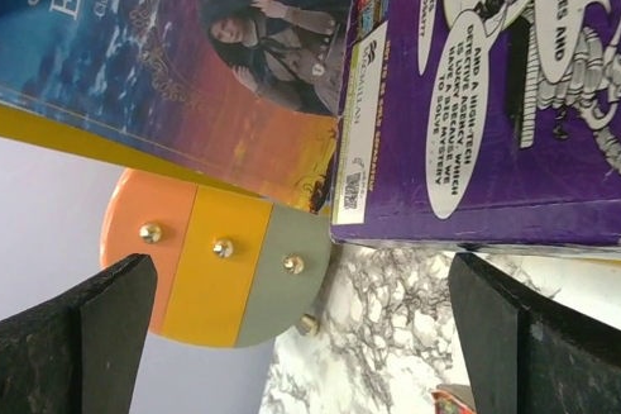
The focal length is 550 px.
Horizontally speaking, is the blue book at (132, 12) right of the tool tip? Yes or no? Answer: No.
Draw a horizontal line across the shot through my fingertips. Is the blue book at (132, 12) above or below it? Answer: Above.
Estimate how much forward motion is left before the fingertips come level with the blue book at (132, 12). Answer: 5.4 inches.
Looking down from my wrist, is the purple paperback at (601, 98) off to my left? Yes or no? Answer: No.
